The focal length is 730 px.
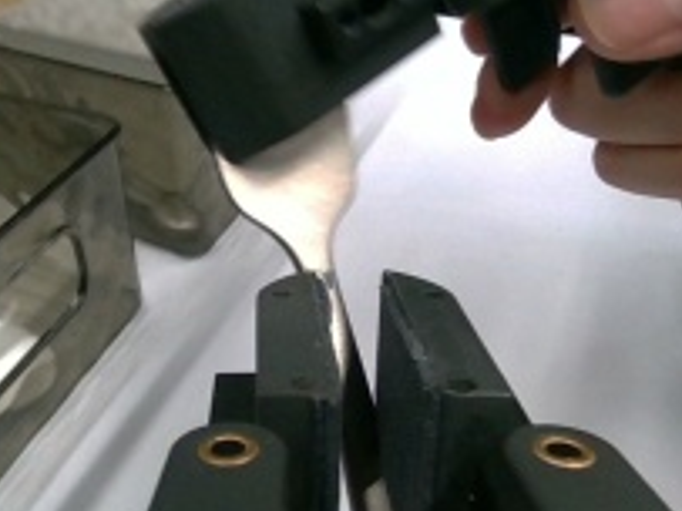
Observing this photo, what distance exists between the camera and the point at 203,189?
0.933 ft

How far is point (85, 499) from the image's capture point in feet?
0.692

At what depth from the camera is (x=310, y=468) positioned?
0.074 metres

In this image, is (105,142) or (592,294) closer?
(105,142)

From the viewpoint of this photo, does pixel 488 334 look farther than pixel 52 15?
No

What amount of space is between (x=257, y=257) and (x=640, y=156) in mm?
161

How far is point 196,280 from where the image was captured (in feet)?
0.941

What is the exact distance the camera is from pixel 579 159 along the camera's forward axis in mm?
367

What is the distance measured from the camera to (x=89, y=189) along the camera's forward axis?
21.8 cm

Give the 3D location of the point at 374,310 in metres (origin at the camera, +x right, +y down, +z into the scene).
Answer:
(0.012, 0.021, 0.280)

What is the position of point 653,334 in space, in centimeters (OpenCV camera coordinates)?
(11.6, 3.0, 28.1)

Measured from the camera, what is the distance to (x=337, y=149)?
122mm

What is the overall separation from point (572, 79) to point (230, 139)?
3.99 inches

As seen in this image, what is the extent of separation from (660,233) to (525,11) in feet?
0.684

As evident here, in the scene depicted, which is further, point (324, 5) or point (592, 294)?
point (592, 294)

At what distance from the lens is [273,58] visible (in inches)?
4.19

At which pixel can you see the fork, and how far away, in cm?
[307, 196], 12.0 cm

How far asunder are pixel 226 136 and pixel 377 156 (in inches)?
10.11
